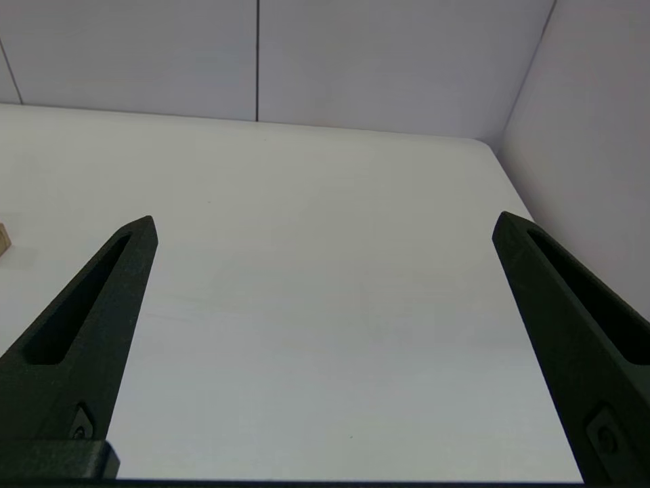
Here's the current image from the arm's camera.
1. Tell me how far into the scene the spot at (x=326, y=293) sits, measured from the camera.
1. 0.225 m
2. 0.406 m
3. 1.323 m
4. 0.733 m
2
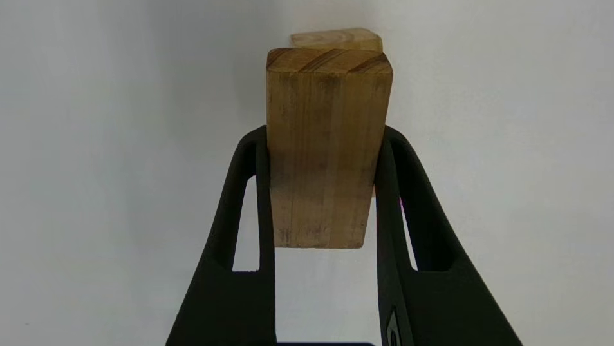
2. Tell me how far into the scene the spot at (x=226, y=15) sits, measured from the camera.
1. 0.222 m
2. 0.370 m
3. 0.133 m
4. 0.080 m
1
